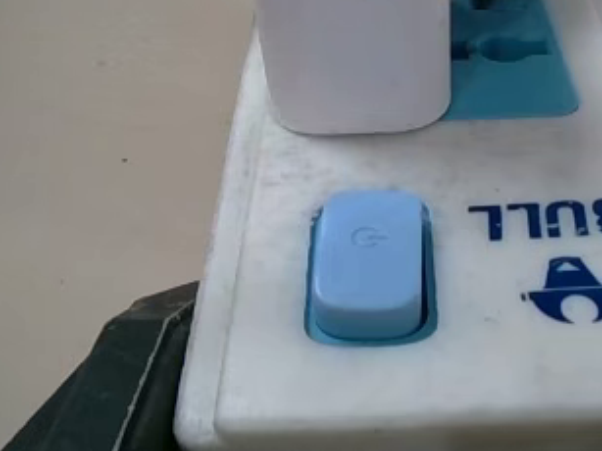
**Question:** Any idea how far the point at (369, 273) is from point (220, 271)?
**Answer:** 1.7 cm

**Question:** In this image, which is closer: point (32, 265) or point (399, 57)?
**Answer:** Point (399, 57)

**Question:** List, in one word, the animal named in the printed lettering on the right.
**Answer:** Bull

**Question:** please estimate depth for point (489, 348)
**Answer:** 7.0 cm

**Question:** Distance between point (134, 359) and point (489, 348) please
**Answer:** 3.3 cm

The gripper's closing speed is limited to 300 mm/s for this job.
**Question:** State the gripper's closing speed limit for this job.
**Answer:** 300 mm/s

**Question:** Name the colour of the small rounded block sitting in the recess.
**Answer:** Light blue

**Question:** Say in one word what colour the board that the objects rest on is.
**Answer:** White

